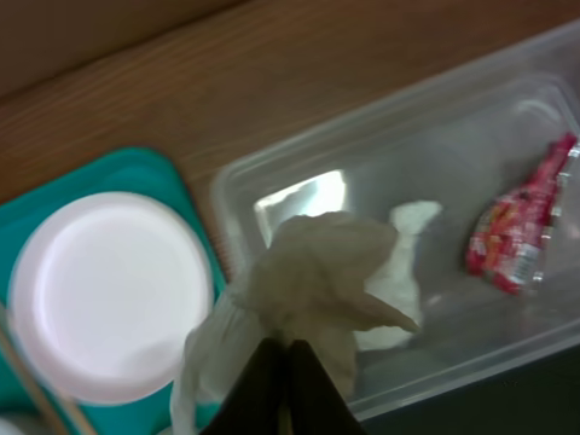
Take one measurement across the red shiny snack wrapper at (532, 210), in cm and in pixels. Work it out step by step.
Actual size ~ 4.4 cm
Endpoints: (498, 199), (553, 217)
Apparent size = sqrt((553 - 498)**2 + (217 - 199)**2) = 58 px
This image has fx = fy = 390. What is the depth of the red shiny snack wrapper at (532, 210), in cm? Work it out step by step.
Depth = focal length * actual size / apparent size = 390 * 4.4 / 58 = 29.6 cm
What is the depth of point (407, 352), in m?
0.337
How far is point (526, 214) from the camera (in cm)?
31.5
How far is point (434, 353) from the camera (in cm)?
33.3
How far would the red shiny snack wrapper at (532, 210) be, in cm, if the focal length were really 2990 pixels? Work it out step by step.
Depth = focal length * actual size / apparent size = 2990 * 4.4 / 58 = 226.8 cm
